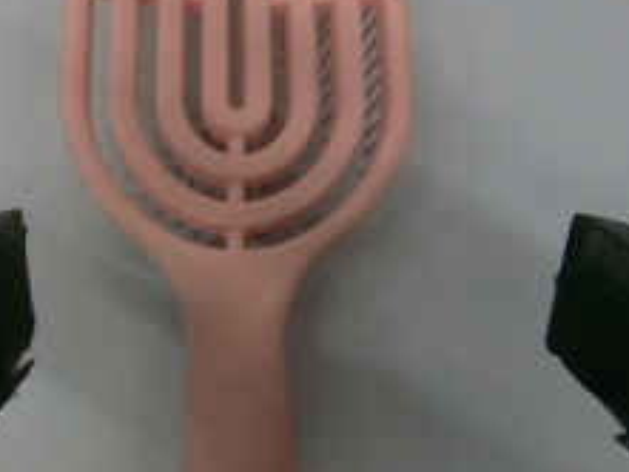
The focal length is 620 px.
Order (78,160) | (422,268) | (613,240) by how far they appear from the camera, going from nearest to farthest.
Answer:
1. (613,240)
2. (78,160)
3. (422,268)

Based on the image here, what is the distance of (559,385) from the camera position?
6.35 inches

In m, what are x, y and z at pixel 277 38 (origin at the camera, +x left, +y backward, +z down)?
(0.008, -0.135, -0.044)

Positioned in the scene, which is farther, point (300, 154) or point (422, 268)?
point (422, 268)

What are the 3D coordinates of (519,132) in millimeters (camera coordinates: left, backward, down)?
(-54, -173, -28)

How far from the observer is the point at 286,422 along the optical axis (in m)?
0.125

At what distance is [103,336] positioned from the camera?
14.2 centimetres

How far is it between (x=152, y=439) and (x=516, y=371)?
89 mm

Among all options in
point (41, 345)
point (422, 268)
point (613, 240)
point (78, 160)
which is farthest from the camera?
point (422, 268)

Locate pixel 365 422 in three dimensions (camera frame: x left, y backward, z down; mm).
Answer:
(-11, -151, 44)

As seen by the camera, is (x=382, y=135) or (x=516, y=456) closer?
(x=382, y=135)

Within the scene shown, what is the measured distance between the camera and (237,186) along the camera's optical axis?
0.127 meters

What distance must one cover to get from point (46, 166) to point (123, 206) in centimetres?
4.1

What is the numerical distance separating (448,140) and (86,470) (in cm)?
12.1

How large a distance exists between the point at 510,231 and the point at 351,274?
0.142ft

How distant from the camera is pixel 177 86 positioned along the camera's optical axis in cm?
12.4

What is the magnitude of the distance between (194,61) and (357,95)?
36 millimetres

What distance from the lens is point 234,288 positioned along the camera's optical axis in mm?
127

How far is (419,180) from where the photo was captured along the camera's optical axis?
6.51 inches

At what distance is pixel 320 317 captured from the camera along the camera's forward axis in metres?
0.153

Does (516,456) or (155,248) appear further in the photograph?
(516,456)

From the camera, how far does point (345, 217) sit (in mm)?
132

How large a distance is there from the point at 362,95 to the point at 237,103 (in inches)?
1.05
